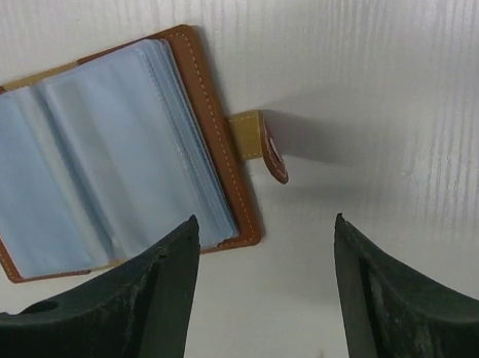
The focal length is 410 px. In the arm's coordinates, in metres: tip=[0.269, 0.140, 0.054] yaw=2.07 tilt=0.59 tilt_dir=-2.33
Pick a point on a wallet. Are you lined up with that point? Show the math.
Wallet: at (84, 158)
Going straight down, the gripper lands at: (286, 196)
Error right in the image ~ -0.092 m
Error up in the image ~ 0.017 m
Image right, in the arm's axes = (cos(yaw), sin(yaw)) = (cos(2.07), sin(2.07)) = (-0.479, 0.878)
Image up, in the arm's axes = (-sin(yaw), cos(yaw)) = (-0.878, -0.479)
Move = error right * image right + error up * image up = -0.092 * (-0.479, 0.878) + 0.017 * (-0.878, -0.479) = (0.029, -0.089) m
New position = tip + move = (0.269, 0.140) + (0.029, -0.089) = (0.298, 0.051) m
Length of the move = sqrt(0.029**2 + (-0.089)**2) = 0.094 m
Lined up (within 0.02 m)? 0.094 >= 0.02, so no
